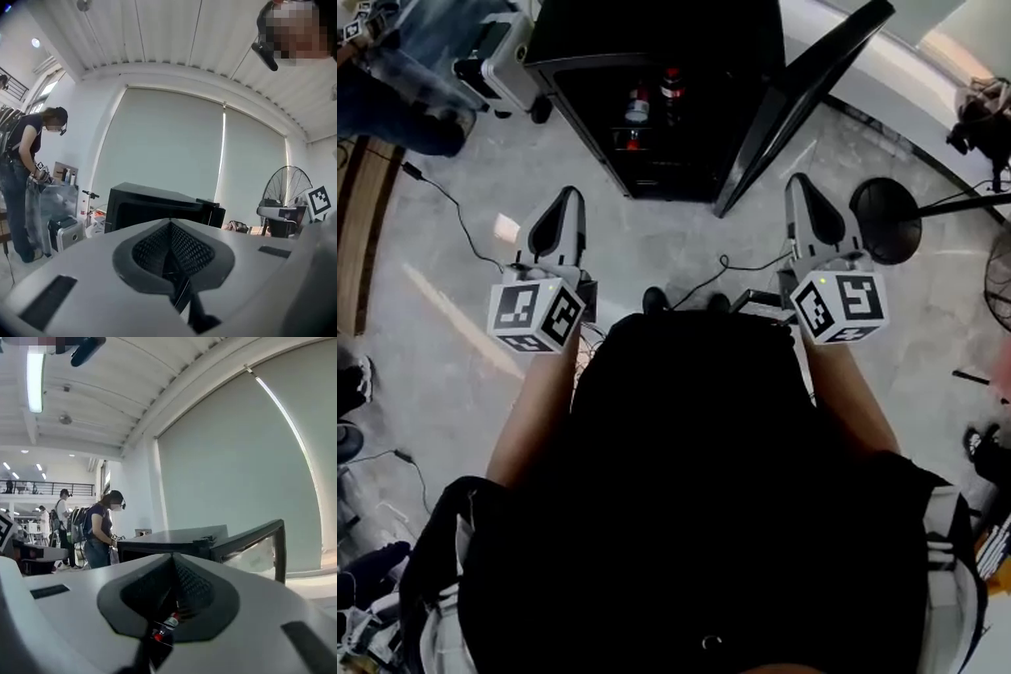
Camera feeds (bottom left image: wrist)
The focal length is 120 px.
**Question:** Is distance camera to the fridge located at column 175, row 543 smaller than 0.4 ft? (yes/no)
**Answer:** No.

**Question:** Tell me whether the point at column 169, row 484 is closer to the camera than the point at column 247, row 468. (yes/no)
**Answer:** No.

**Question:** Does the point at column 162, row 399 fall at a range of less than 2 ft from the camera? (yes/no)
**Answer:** No.

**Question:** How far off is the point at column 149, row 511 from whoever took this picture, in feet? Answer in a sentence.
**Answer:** Its depth is about 5.8 ft.

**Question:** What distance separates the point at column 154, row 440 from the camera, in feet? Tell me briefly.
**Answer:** Somewhere near 6.3 ft.

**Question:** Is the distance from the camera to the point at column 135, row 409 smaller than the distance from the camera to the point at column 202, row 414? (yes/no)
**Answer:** No.

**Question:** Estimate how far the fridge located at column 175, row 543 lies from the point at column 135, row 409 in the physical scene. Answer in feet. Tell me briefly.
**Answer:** Approximately 7.2 ft.

